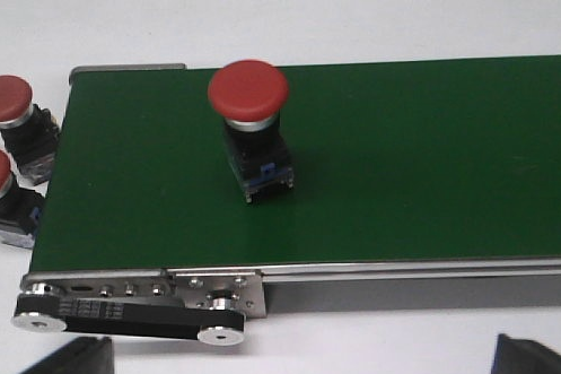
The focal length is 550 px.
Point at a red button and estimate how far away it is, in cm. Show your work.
Location: (248, 90)
Opposite edges: (208, 90), (288, 90)
Span in pixels = 288 - 208 = 80 px
Physical span: about 3.8 cm
Depth = focal length * physical span / span in pixels = 550 * 3.8 / 80 = 26.1 cm
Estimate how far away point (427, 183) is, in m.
0.33
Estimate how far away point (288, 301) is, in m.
0.37
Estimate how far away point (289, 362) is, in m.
0.35
